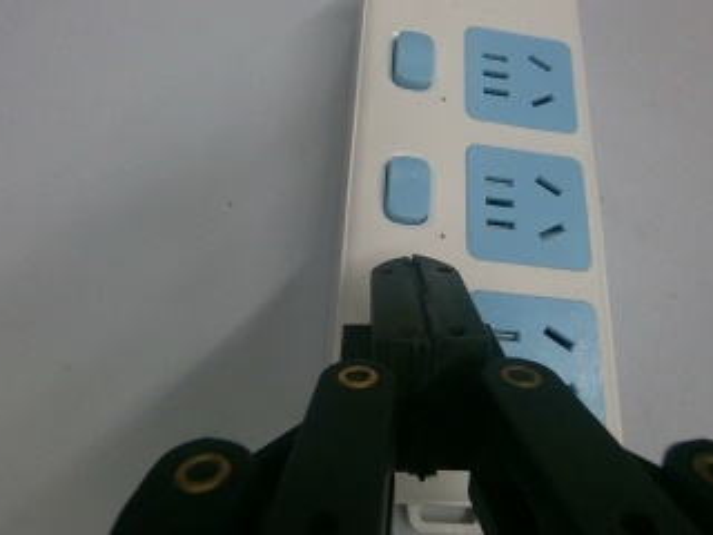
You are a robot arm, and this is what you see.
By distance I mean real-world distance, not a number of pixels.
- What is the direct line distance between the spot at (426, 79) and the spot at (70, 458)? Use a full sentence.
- The segment joining the spot at (426, 79) and the spot at (70, 458) has a length of 14.2 centimetres.
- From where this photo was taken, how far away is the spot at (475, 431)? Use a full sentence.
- The spot at (475, 431) appears at a camera distance of 7.3 centimetres.
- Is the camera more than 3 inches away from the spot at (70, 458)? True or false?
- True.
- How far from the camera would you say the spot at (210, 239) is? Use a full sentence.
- The range from the camera to the spot at (210, 239) is 14.7 centimetres.
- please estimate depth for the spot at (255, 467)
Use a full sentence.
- The spot at (255, 467) sits 5.8 centimetres from the camera.
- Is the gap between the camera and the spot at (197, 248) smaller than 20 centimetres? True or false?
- True.
